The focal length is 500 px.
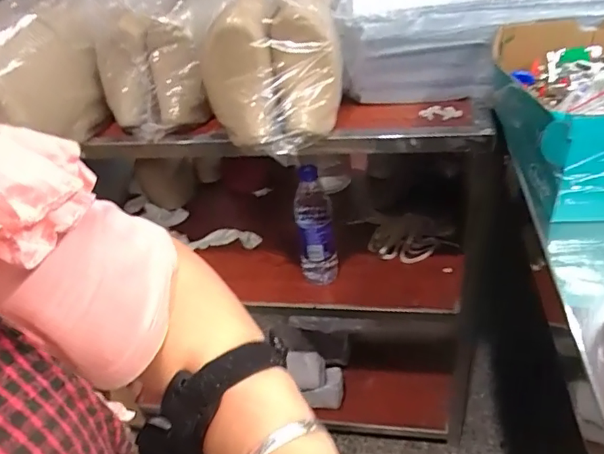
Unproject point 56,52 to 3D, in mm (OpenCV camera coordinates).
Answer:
(-366, -260, 757)

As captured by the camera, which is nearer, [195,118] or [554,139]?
[554,139]

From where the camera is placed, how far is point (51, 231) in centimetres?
22.4

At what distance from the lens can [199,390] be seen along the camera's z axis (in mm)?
280

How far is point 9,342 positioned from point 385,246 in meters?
0.83

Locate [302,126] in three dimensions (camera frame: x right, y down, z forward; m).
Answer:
(0.000, -0.128, 0.638)

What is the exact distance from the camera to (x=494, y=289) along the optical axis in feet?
3.82

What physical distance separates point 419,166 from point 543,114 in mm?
665

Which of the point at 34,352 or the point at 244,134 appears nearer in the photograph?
the point at 34,352

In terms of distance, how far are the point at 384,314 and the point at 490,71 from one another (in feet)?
1.38

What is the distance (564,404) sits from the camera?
1.16 meters

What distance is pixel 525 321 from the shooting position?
114.5cm

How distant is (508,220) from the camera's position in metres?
1.03

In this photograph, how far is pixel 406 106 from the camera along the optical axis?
0.74 m

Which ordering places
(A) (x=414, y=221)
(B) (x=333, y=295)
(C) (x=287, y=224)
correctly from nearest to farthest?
(B) (x=333, y=295), (A) (x=414, y=221), (C) (x=287, y=224)

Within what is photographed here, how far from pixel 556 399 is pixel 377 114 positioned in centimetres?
85.9

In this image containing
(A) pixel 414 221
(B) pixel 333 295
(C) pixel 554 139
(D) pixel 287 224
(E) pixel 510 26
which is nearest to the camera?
(C) pixel 554 139

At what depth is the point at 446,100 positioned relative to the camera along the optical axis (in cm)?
72.3

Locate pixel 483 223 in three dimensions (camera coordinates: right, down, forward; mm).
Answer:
(402, -8, 1102)

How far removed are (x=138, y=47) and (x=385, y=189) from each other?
0.67m

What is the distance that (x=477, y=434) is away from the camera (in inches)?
42.62

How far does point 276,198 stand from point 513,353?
67.7 cm

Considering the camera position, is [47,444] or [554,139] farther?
[554,139]
